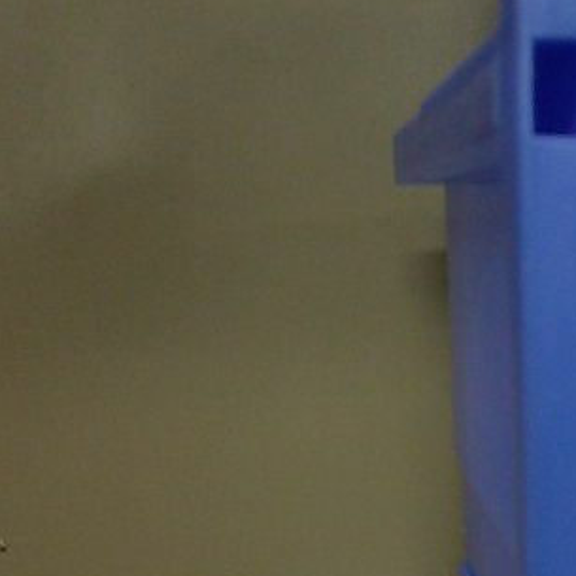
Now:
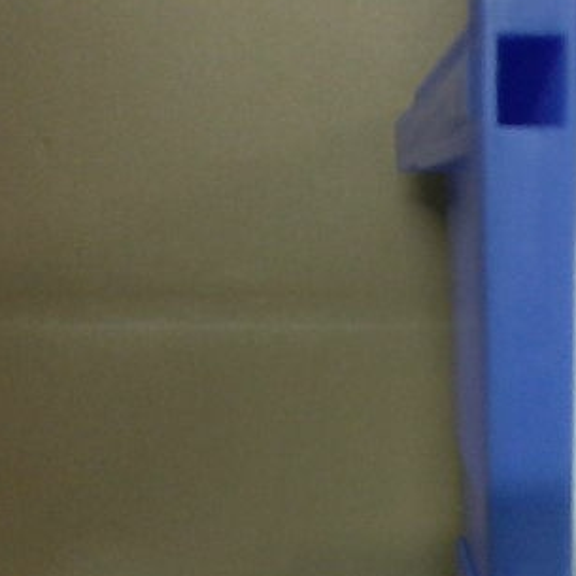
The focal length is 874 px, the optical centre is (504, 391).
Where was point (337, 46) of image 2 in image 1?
out of view
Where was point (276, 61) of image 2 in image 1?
out of view
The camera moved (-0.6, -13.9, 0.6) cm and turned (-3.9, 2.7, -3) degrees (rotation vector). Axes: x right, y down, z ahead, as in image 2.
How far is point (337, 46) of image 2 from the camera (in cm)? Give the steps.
In image 1: out of view, so can't triangulate
Depth by eye ≈ 23.8 cm
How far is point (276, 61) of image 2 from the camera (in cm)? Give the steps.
In image 1: out of view, so can't triangulate
Depth by eye ≈ 23.7 cm
